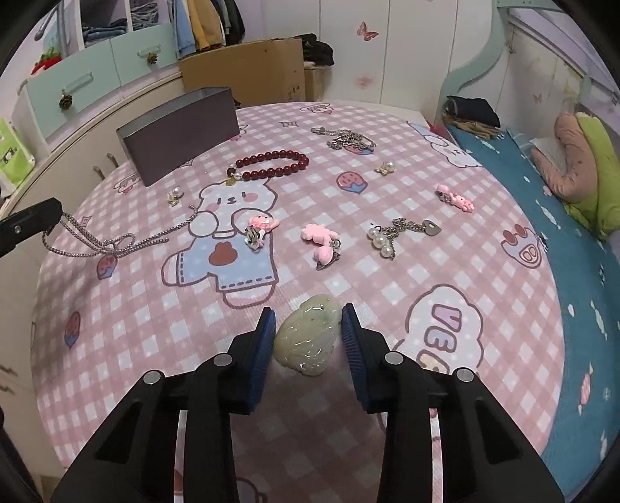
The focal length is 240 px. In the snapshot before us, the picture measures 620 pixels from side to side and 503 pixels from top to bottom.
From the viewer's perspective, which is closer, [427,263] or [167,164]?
[427,263]

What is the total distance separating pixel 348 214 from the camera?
0.568ft

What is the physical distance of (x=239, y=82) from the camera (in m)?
0.69

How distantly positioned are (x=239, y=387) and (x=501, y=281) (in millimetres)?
176

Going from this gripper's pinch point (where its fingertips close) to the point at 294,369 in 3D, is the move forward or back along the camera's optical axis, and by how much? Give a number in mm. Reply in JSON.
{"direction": "back", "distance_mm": 21}

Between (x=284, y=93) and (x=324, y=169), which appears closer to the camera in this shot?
(x=324, y=169)

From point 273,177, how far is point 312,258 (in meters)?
0.10

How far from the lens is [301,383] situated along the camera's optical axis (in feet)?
0.35

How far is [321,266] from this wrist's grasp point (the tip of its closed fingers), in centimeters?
3.7

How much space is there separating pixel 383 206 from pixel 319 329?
4.44 inches

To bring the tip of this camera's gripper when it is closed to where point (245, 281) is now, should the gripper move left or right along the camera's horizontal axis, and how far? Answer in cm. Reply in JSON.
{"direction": "left", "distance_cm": 3.8}

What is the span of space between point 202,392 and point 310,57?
4.467 ft

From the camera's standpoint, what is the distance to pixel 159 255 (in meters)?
0.16

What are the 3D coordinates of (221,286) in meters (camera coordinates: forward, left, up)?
(0.141, 0.052, -0.017)

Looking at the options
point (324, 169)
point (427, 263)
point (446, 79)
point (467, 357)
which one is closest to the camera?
point (467, 357)

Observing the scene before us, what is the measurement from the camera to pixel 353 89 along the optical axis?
120.6 cm

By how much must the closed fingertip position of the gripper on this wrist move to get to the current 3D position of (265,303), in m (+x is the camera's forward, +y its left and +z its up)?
(0.004, 0.024, 0.011)

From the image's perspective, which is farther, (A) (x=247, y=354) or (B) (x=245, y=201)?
(B) (x=245, y=201)

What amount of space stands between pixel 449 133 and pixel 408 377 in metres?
1.36

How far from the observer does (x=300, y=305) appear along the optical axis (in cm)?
12.7

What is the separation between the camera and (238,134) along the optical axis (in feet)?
0.90

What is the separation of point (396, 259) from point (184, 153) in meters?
0.25

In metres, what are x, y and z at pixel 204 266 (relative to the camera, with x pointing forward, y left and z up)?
(0.151, 0.068, -0.005)

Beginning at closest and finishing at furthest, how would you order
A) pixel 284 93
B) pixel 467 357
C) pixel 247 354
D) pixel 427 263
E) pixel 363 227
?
pixel 247 354, pixel 467 357, pixel 427 263, pixel 363 227, pixel 284 93

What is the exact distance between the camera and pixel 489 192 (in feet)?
0.63

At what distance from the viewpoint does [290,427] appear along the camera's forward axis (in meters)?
0.09

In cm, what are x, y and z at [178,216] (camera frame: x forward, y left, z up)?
(18.3, 10.9, 3.5)
